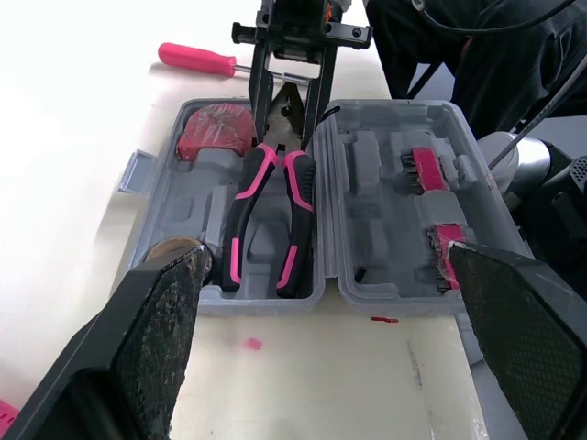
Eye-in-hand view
What's the camera depth reading for pixel (83,254)? Report lengths in centimetres. 23.9 cm.
Give me the direct distance from pixel (83,254) to pixel (294,21). Report lengths in centimetres. 20.4 cm.
From this vantage point, how far off is pixel (294,21)? Report lengths in centimetres. 22.6 cm.
